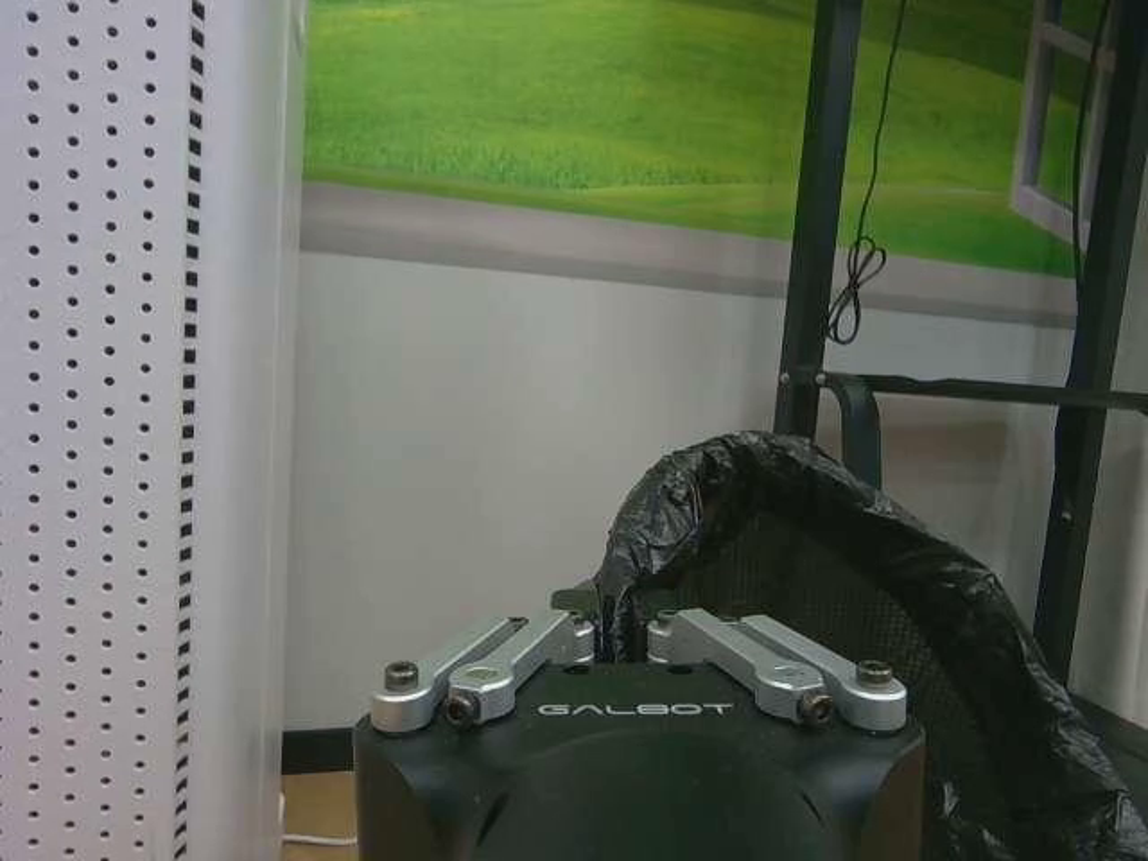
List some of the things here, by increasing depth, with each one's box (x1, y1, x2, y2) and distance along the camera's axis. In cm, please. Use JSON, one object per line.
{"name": "white perforated metal panel", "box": [0, 0, 203, 861], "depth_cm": 35.7}
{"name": "black metal rack", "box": [775, 0, 1148, 680], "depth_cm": 86.9}
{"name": "black hanging cable", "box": [827, 0, 908, 344], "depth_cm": 94.9}

